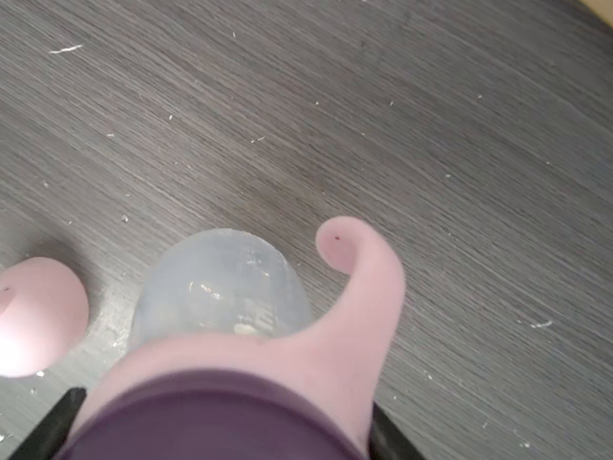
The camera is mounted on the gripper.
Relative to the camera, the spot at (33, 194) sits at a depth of 20.8 centimetres.
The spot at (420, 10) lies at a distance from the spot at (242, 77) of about 11.2 centimetres.
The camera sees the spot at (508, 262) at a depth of 25.3 centimetres.
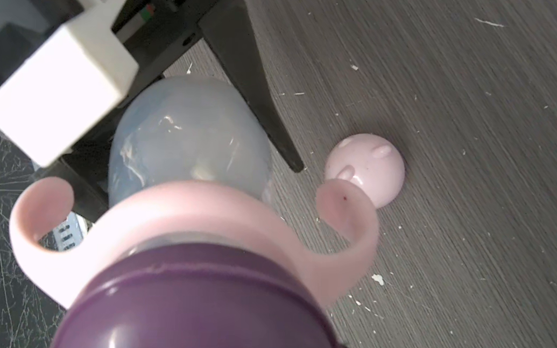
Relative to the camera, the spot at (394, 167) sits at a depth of 33.1 centimetres.
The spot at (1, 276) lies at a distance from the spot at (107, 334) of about 49.3 centimetres.
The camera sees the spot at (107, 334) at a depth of 6.6 centimetres.
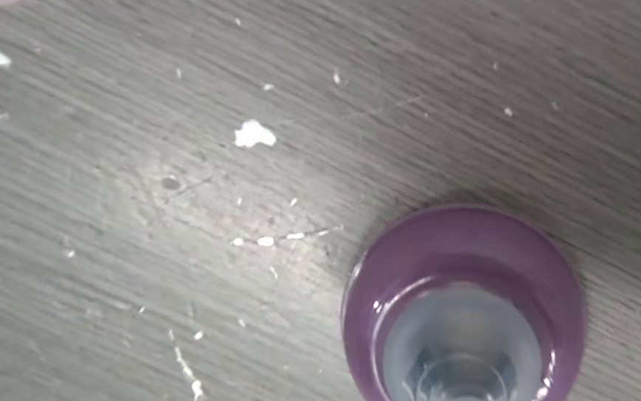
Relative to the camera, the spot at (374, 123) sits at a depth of 13.2 centimetres.
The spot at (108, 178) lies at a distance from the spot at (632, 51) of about 14.5 centimetres.
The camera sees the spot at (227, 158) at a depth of 14.7 centimetres.
